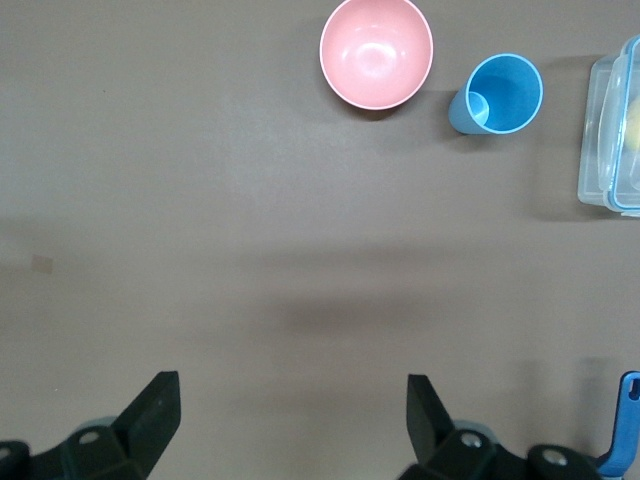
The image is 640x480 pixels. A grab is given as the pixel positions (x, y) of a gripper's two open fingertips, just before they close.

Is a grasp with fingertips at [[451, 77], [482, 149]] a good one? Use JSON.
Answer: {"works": false, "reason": "slips"}

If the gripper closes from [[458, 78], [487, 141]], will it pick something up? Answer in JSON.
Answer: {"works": true}

